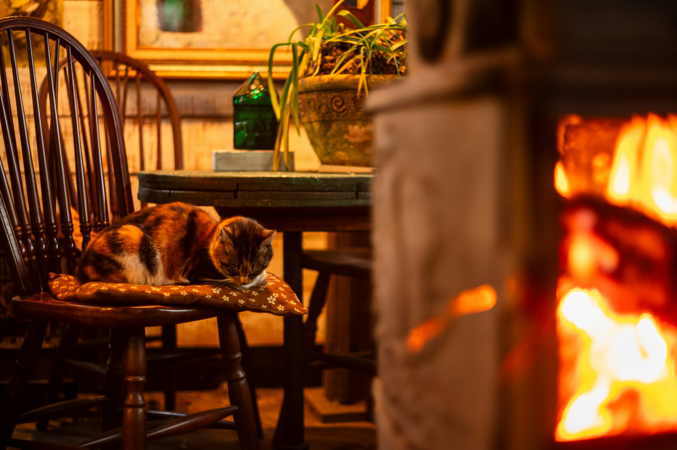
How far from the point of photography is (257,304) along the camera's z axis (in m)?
1.28

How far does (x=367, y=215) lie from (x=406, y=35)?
1.56 feet

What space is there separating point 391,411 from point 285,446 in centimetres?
113

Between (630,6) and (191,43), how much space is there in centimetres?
200

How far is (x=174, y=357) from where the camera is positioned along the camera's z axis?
1.83 metres

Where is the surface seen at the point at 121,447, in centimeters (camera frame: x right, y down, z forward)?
(-52, 53, 151)

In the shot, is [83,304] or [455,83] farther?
[83,304]

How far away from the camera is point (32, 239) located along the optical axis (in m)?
1.68

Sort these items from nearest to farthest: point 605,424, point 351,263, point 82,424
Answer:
1. point 605,424
2. point 351,263
3. point 82,424

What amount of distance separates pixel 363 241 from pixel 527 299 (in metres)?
1.69

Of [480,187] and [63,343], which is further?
[63,343]

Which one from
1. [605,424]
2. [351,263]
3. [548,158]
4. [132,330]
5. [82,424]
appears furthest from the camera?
[82,424]

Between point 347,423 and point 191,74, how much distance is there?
54.0 inches

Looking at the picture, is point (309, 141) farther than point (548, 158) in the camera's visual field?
Yes

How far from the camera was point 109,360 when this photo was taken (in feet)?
5.43

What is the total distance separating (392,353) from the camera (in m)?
0.73

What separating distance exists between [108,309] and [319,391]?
4.41 ft

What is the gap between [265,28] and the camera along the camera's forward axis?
7.77 feet

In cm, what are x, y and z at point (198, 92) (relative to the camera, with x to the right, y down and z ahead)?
(-52, -50, 239)

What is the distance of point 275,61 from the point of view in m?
2.41

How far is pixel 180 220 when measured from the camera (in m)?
1.44

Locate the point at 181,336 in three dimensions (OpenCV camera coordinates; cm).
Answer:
(-60, 43, 243)

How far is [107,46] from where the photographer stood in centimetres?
232
